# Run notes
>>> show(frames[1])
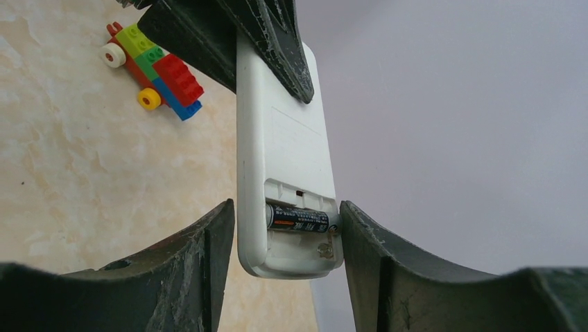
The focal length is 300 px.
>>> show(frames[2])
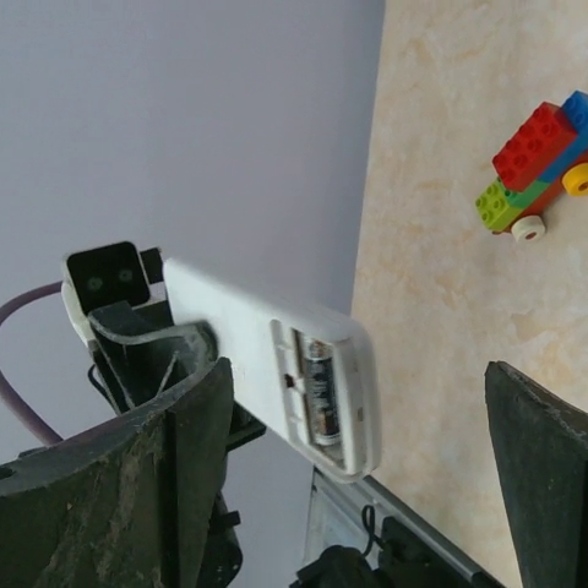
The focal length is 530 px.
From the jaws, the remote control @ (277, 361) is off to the left as seen in the photo.
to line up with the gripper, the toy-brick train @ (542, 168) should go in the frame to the left.
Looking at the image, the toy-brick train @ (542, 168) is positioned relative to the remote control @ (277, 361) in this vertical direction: up.
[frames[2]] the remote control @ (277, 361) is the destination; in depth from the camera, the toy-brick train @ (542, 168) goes closer
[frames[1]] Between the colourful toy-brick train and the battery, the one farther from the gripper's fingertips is the colourful toy-brick train.
